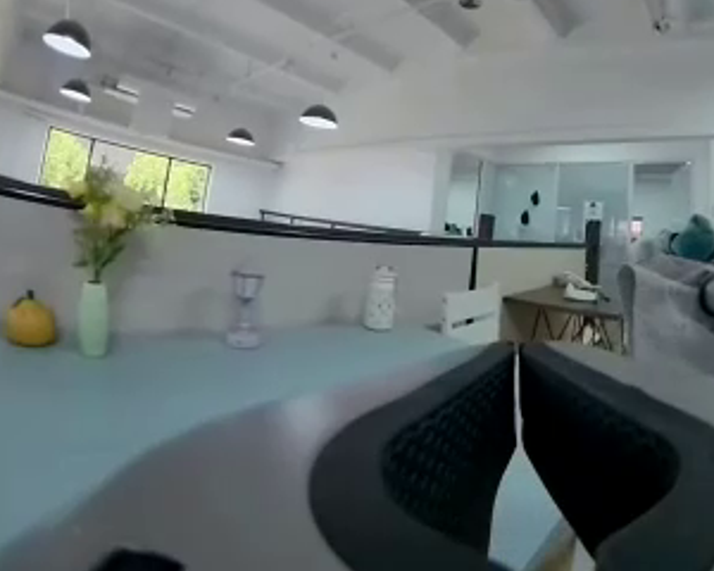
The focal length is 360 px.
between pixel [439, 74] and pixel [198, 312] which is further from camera Pixel [439, 74].
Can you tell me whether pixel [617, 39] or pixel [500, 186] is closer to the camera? Pixel [617, 39].
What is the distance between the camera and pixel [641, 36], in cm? Approximately 234 cm.
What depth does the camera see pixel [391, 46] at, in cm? Approximately 471 cm.
